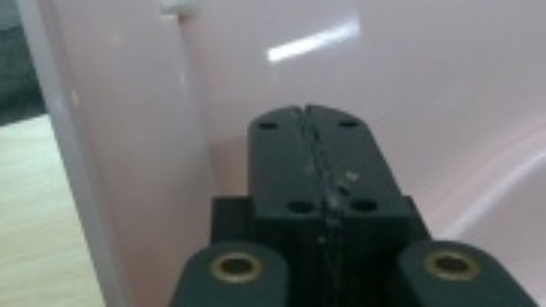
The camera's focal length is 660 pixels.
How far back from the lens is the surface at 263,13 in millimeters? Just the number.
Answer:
139
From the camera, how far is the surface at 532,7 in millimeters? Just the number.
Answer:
171
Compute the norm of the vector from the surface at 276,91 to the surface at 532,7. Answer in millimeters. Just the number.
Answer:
77
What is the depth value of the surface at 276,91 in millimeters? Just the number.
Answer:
143
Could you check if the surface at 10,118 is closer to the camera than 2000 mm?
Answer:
Yes.
